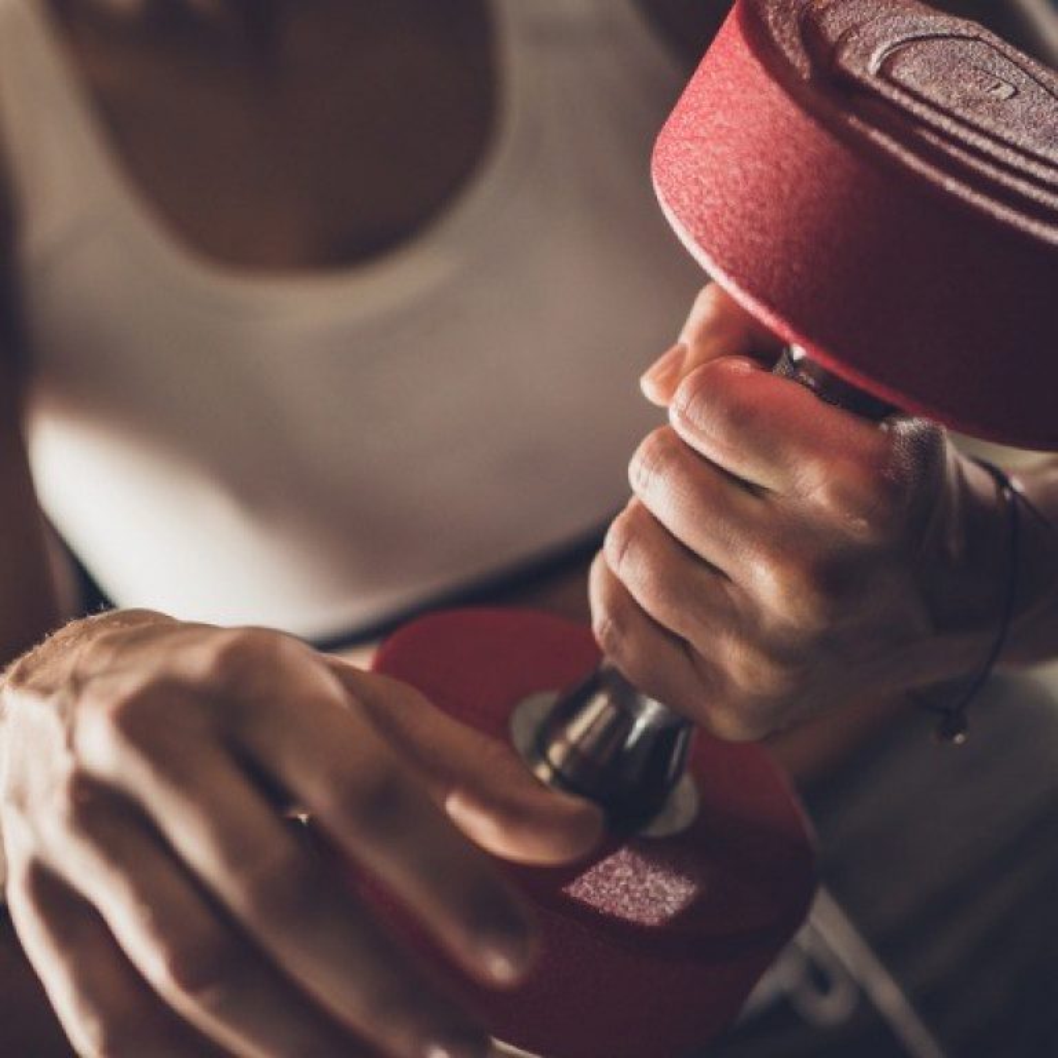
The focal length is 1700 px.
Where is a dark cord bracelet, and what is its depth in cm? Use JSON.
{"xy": [1013, 546], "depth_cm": 43.7}
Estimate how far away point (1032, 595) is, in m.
0.46
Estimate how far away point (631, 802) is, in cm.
39.5
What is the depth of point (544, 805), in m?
0.33
